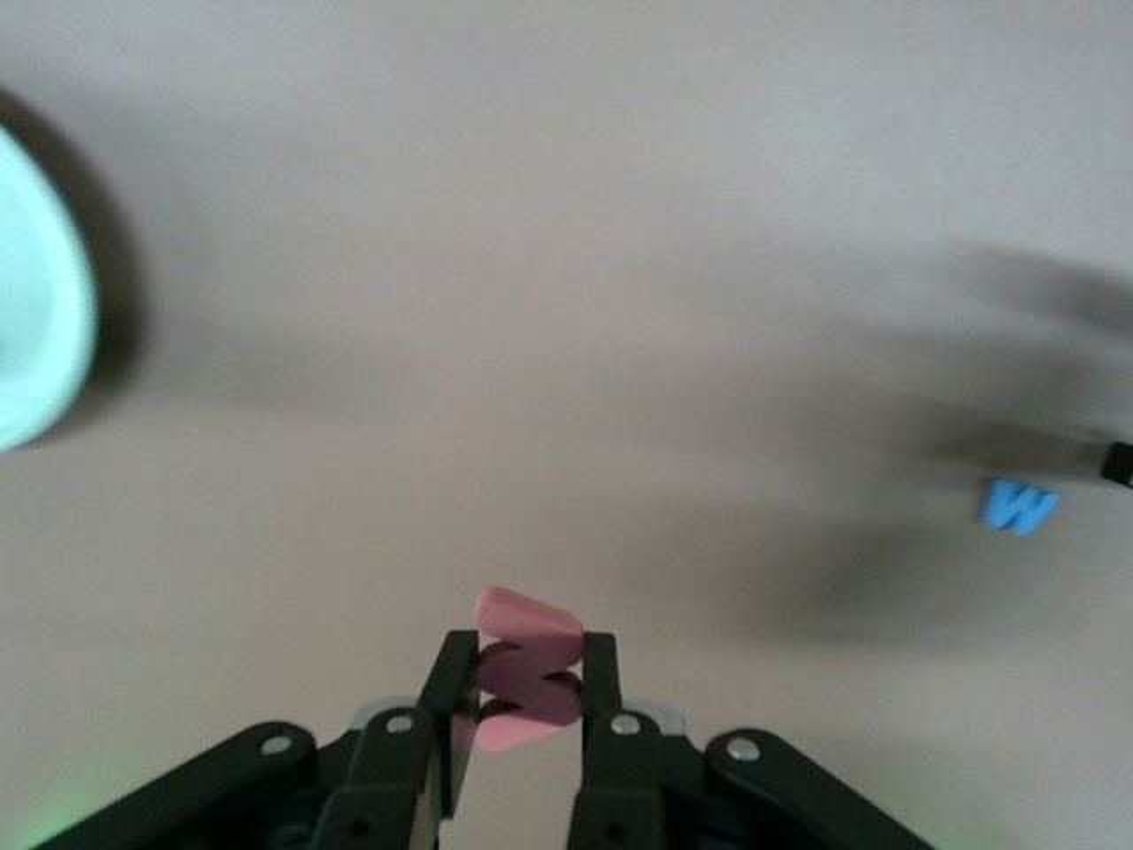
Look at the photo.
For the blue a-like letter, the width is 3.9 cm.
